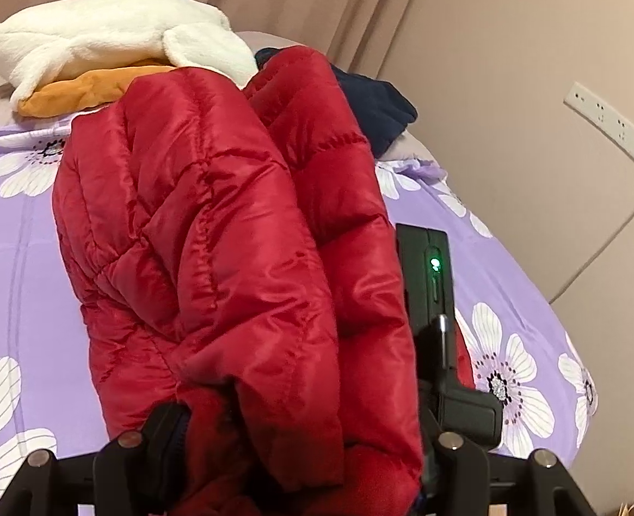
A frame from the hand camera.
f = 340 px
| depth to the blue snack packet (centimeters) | Can't see any blue snack packet |
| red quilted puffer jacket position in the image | (210, 272) |
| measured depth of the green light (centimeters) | 12.8 |
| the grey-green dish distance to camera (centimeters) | Not found |
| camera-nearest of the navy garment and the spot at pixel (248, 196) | spot at pixel (248, 196) |
